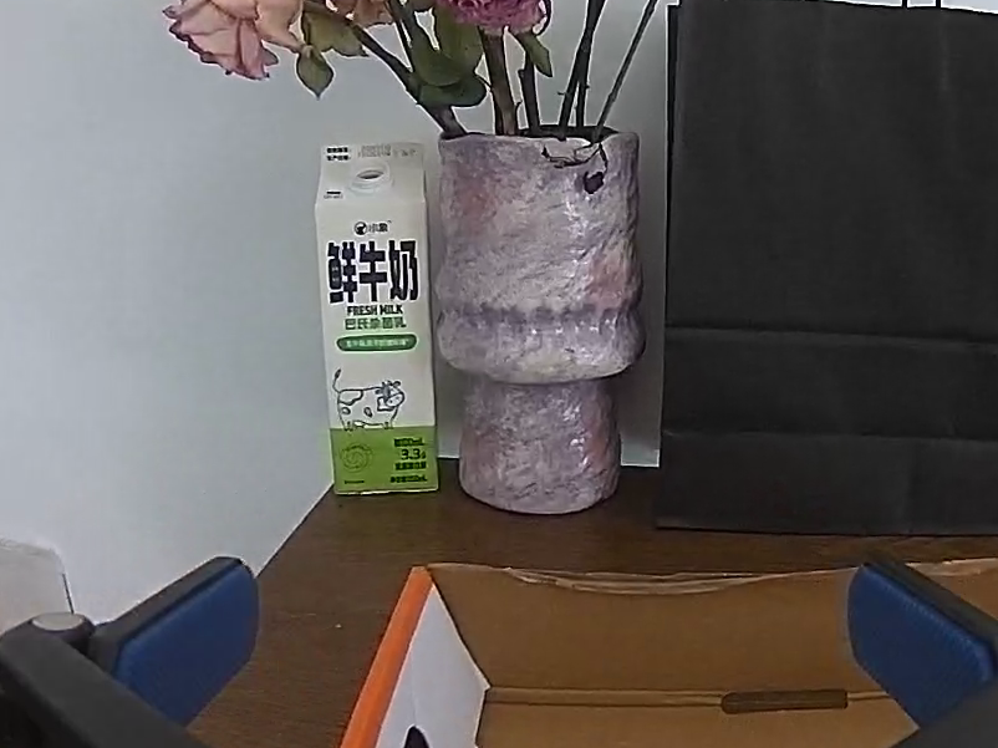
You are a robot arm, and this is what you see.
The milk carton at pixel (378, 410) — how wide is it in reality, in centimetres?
7.1 cm
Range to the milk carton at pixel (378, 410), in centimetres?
61.6 cm
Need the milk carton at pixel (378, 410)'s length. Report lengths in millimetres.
235 mm
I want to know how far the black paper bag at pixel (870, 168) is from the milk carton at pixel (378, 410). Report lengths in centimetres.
35.2 cm
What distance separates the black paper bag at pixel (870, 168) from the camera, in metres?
0.527 m
